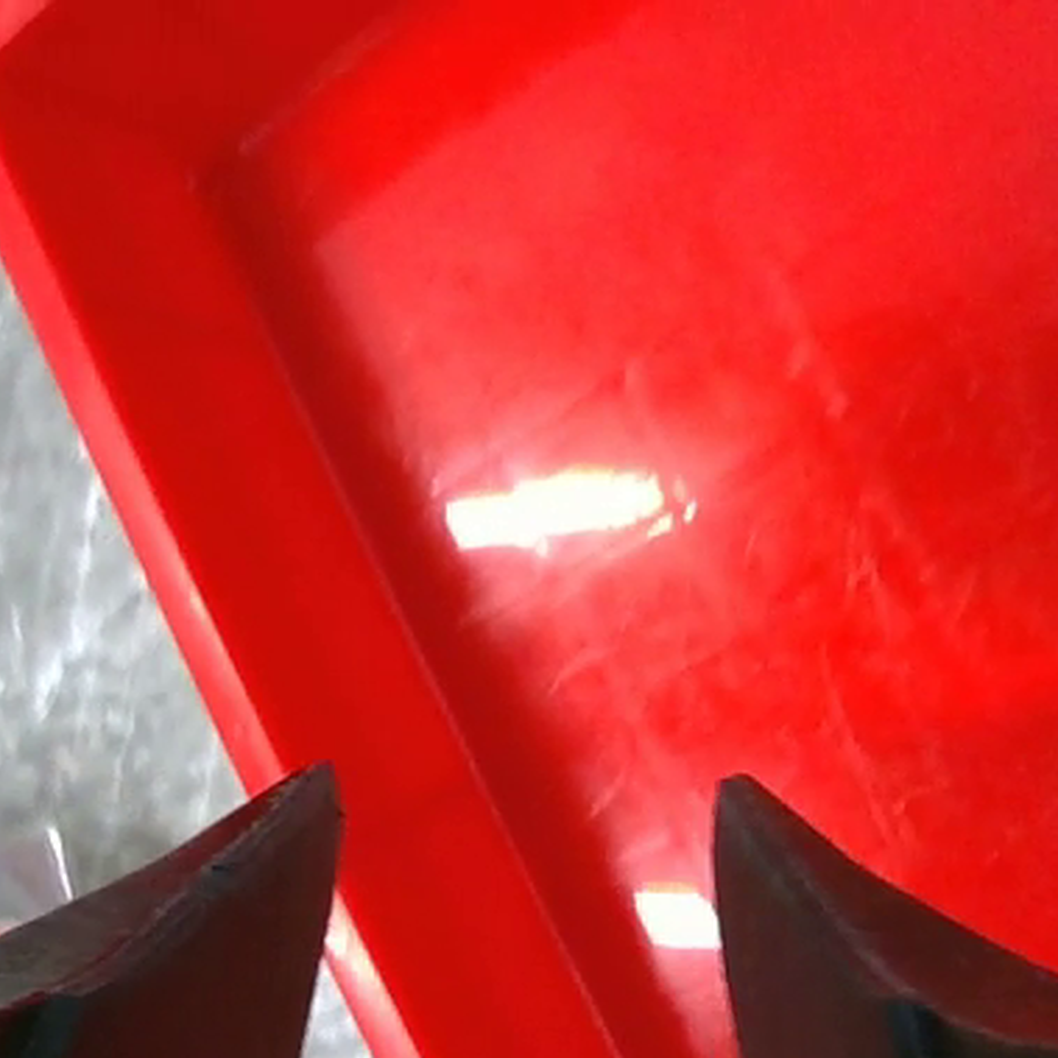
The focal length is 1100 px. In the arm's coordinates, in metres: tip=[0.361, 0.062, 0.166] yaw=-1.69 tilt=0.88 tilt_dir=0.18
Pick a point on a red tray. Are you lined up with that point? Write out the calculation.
Red tray: at (816, 506)
Going straight down, the gripper lands at: (739, 708)
Gap right in the picture ≈ 0.020 m
Gap up in the picture ≈ 0.052 m
Picture right, in the arm's axes = (cos(yaw), sin(yaw)) = (cos(-1.69), sin(-1.69)) = (-0.119, -0.993)
Picture up, in the arm's axes = (-sin(yaw), cos(yaw)) = (0.993, -0.119)
Move = gap right × picture right + gap up × picture up = 0.020 × (-0.119, -0.993) + 0.052 × (0.993, -0.119) = (0.049, -0.026) m
New position = tip + move = (0.361, 0.062) + (0.049, -0.026) = (0.410, 0.036) m
Distance to move = √(0.049² + (-0.026)²) = 0.055 m
Lined up (within 0.02 m)? 0.055 ≥ 0.02, so no
